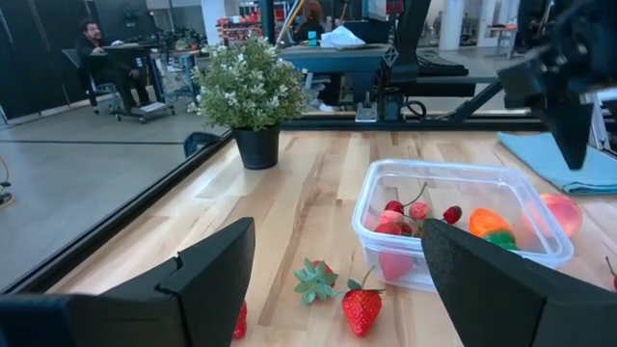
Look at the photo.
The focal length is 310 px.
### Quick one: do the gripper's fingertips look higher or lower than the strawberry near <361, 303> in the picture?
higher

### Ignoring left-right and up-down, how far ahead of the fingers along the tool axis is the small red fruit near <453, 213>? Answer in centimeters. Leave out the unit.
23.2

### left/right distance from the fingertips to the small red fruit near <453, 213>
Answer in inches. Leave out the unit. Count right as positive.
+6.1

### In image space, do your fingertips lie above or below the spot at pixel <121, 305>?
above

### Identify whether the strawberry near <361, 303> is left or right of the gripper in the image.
right

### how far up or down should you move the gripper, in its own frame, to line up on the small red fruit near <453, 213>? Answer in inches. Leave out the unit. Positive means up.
-4.3

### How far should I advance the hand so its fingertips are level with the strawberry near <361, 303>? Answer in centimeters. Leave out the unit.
10.8

